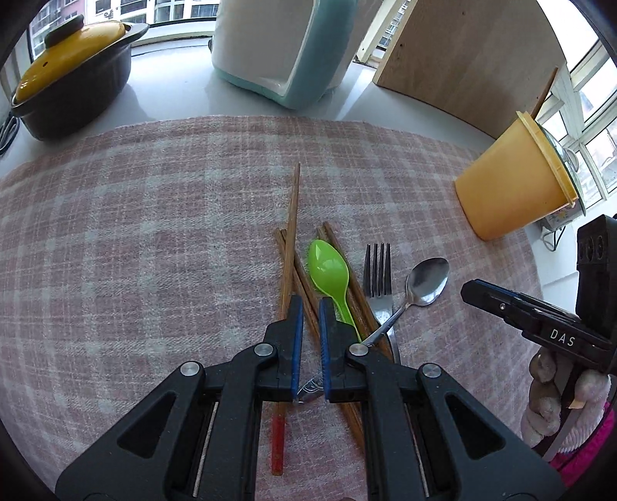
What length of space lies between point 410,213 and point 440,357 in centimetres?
13.6

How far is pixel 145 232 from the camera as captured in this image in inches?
5.16

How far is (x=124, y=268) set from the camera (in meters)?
0.118

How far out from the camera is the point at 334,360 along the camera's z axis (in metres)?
0.075

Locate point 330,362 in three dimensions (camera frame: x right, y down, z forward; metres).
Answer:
(0.007, 0.041, 0.075)

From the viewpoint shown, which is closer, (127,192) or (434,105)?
(127,192)

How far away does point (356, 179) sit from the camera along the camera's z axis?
204mm

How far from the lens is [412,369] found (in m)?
0.070

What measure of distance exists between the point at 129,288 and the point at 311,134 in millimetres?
199

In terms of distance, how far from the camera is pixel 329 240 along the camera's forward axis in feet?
0.563

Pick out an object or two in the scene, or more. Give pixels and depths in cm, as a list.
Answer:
- pink plaid cloth (154, 231): 13.4 cm

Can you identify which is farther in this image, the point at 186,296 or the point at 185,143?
the point at 185,143

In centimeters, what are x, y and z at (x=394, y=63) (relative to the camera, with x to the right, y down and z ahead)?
(13.3, -28.1, 27.6)

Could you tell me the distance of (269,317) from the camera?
0.457ft

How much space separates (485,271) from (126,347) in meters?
0.345

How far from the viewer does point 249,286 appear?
142mm

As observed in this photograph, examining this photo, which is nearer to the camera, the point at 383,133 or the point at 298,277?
the point at 298,277

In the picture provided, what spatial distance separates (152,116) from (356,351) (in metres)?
0.249
